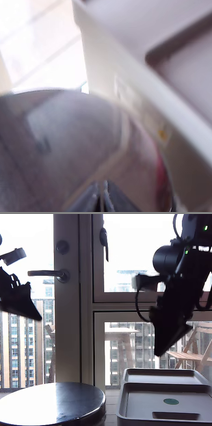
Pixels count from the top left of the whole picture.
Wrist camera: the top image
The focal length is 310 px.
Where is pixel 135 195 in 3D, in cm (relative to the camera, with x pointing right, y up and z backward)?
(3.2, -9.7, -33.1)

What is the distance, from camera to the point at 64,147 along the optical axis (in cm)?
35.8

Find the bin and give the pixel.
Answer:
[140,113]

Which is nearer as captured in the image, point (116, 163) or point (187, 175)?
point (116, 163)

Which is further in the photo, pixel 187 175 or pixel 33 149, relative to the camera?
pixel 187 175

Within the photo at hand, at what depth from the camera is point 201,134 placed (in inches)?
15.26

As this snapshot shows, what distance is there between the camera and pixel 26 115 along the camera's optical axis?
38.0 centimetres

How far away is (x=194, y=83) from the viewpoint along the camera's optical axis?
0.40m

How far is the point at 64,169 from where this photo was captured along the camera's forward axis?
1.124ft

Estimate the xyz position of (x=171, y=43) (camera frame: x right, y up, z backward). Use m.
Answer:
(0.087, 0.083, -0.424)

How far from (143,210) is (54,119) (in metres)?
0.15

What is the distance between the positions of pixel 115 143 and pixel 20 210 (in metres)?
0.13

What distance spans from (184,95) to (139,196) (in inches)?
5.52

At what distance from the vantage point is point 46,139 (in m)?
0.36

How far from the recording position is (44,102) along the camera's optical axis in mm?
390

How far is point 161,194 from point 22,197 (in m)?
0.15

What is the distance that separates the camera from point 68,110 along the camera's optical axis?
0.38 m

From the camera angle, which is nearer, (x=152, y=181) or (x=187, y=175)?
(x=152, y=181)
